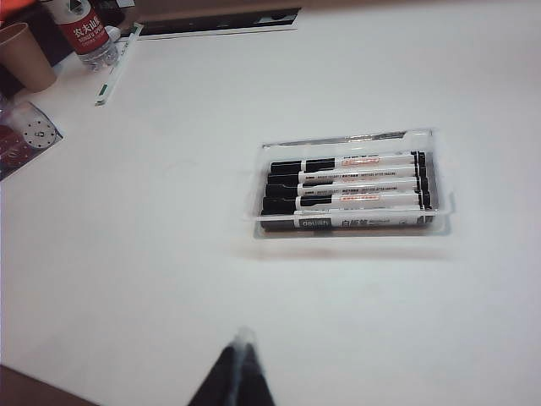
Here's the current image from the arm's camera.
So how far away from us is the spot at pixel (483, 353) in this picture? Approximately 24.7 cm.
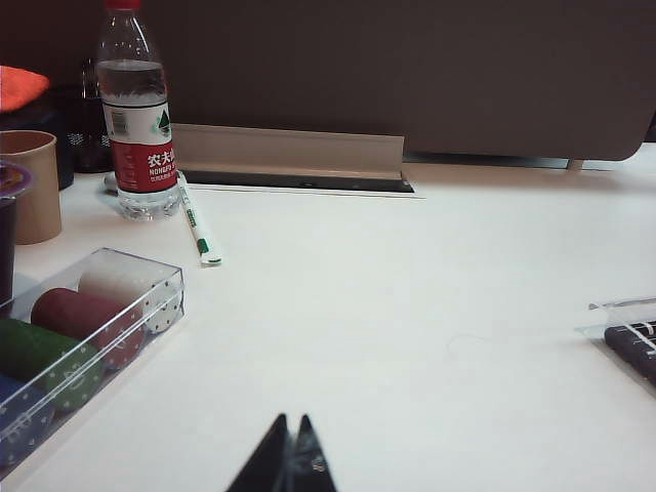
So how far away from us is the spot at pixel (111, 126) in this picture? Approximately 46.7 cm.
